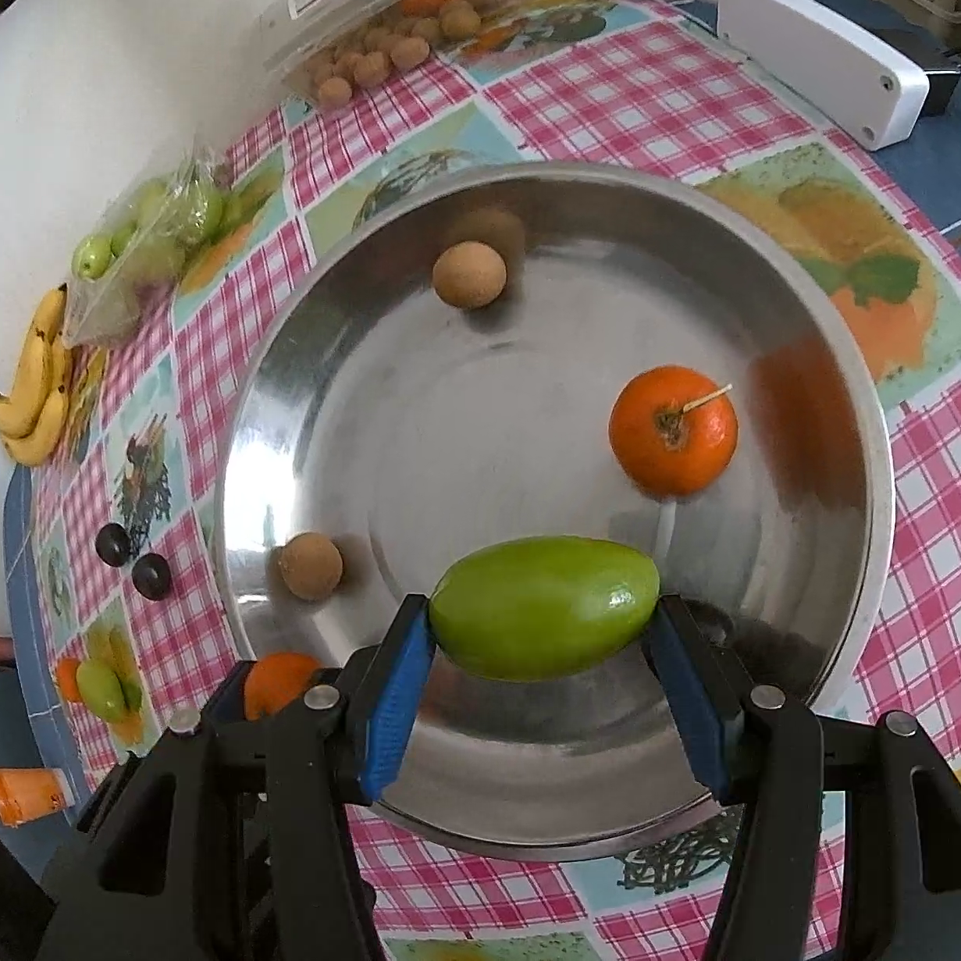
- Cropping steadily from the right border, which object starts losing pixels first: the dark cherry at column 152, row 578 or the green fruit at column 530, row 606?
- the green fruit
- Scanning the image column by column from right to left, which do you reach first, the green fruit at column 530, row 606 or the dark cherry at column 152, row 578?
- the green fruit
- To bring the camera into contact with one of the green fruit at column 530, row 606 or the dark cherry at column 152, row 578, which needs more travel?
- the dark cherry
